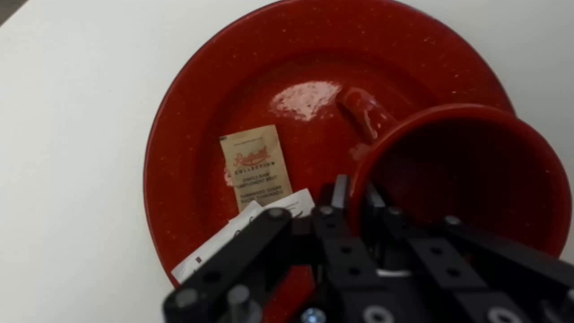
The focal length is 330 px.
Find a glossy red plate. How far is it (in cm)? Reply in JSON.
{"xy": [193, 108], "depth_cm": 23.6}
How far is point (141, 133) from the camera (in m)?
0.258
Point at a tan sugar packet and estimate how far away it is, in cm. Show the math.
Location: (255, 163)
Endpoints: (225, 175), (284, 160)
Apparent size = √((284 - 225)² + (175 - 160)²) = 61 px
Real size ≈ 4.7 cm
Depth = focal length × real size / apparent size = 330 × 4.7 / 61 = 25.4 cm
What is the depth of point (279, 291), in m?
0.117
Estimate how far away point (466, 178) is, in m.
0.206
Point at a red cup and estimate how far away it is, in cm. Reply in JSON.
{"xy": [466, 109], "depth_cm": 14.0}
